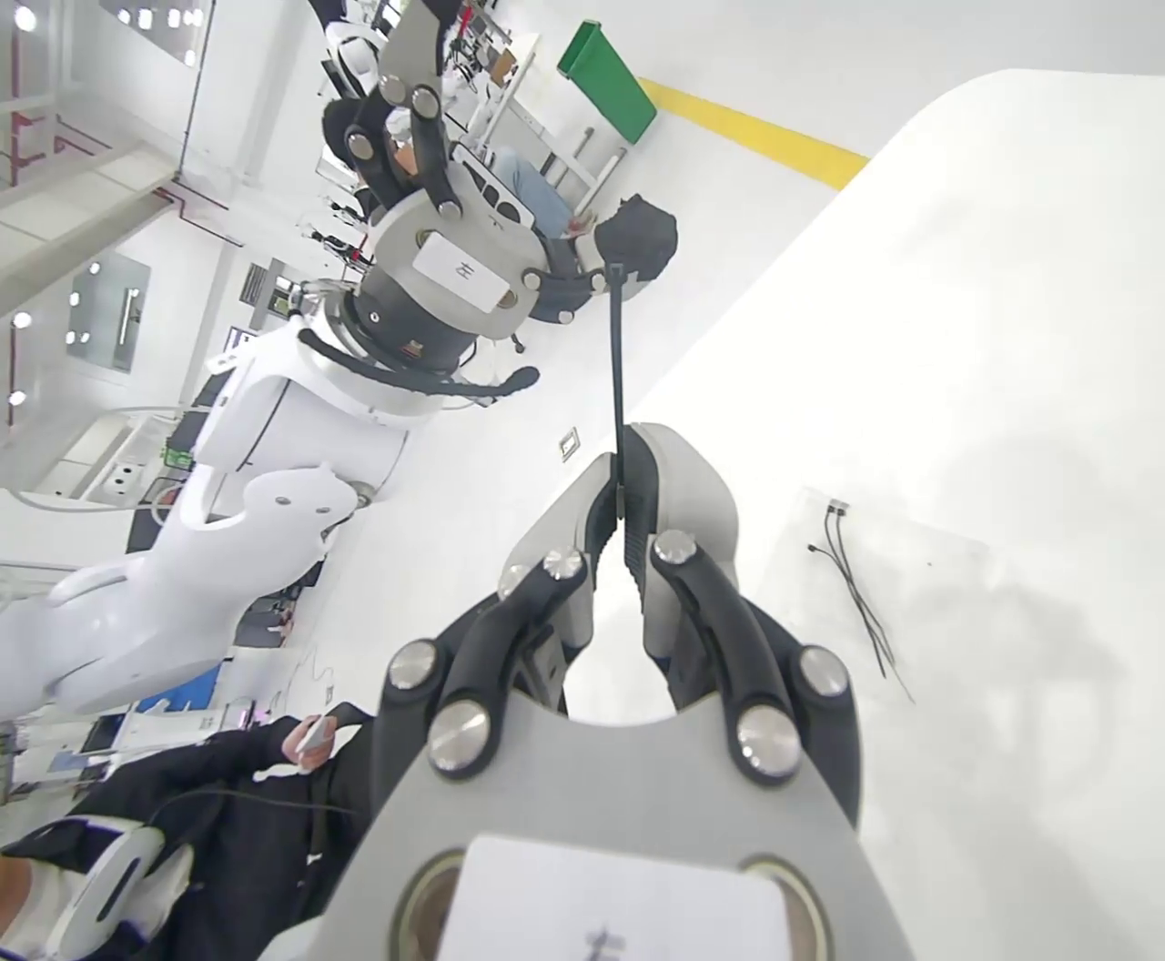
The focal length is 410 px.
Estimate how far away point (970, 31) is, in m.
1.100
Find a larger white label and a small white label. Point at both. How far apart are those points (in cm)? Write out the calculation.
Larger white label: at (618, 911), depth ≈ 4.3 cm
Small white label: at (458, 270), depth ≈ 18.1 cm
Gap in the image plane ≈ 14.8 cm
Depth gap = 18.1 - 4.3 = 13.8 cm
Total distance = √(gap in the image plane² + depth gap²) = √(14.8² + 13.8²) = 20.2 cm
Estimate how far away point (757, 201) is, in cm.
145.6
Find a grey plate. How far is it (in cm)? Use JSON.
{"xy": [406, 234], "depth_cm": 16.6}
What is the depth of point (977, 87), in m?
0.305
